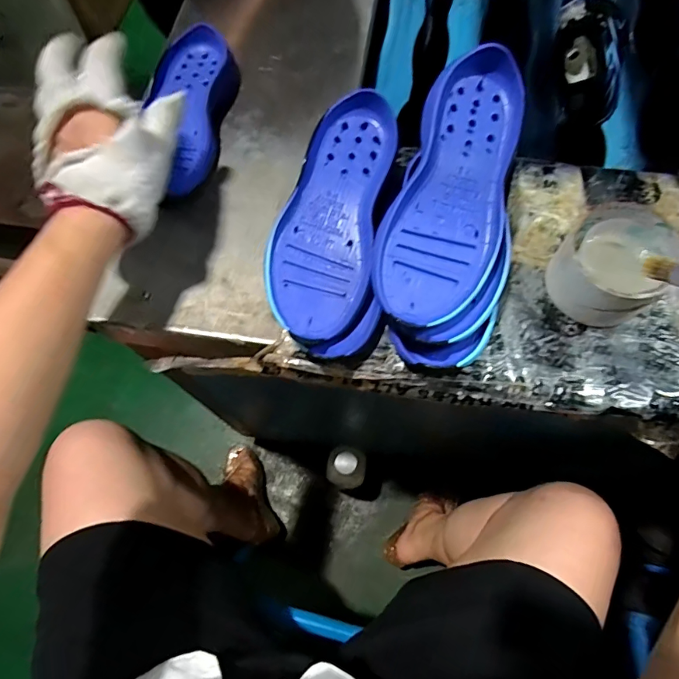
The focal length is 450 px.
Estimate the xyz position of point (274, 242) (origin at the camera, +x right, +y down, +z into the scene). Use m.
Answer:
(-0.052, -0.076, 0.360)

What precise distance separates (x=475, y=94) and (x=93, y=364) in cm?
99.4

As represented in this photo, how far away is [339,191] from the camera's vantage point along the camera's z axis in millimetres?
371

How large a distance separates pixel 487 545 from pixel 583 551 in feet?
0.317

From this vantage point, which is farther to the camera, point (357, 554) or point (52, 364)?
point (357, 554)

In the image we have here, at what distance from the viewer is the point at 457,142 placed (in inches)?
13.15

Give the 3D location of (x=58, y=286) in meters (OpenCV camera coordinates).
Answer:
(-0.186, -0.035, 0.301)

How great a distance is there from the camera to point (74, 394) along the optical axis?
1.034 meters

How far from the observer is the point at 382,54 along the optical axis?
565mm

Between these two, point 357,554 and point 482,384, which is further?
point 357,554

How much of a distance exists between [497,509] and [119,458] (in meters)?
0.458

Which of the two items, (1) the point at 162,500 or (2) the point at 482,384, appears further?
(1) the point at 162,500

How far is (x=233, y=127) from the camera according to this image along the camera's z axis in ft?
1.561

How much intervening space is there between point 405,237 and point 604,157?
1.083ft

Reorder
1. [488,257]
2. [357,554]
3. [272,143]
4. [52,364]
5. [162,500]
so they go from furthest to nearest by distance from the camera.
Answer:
[357,554] → [162,500] → [272,143] → [488,257] → [52,364]

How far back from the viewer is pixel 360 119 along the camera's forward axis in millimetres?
379

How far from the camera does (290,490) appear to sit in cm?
98.4

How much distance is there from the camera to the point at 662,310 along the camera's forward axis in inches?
14.77

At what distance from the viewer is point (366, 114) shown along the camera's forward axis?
37.5 cm

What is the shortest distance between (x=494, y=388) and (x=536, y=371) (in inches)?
1.41

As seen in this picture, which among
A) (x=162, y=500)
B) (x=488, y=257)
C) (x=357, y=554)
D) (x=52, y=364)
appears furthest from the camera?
(x=357, y=554)

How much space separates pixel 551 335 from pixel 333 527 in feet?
2.367

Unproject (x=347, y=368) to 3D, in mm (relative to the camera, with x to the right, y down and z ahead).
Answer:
(6, 24, 368)
